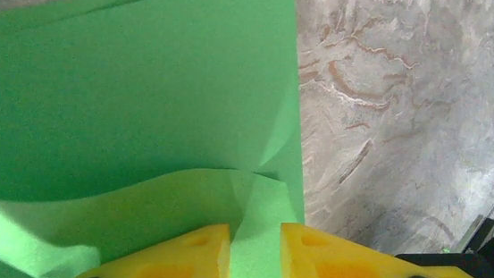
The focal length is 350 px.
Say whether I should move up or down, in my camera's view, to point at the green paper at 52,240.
up

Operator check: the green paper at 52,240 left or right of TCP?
left

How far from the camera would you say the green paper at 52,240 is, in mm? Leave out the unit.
64

